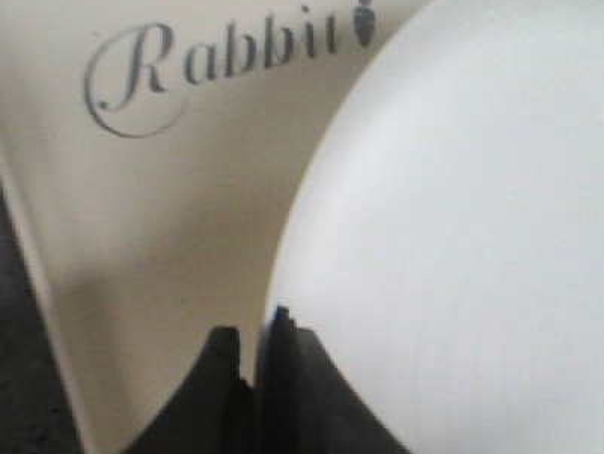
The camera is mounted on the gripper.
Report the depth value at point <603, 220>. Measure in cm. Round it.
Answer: approximately 18 cm
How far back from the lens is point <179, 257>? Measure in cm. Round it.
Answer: approximately 20 cm
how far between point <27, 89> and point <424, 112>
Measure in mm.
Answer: approximately 103 mm
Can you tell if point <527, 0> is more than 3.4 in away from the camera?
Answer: yes
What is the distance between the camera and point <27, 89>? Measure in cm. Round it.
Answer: approximately 19 cm
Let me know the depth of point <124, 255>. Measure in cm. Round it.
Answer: approximately 19 cm
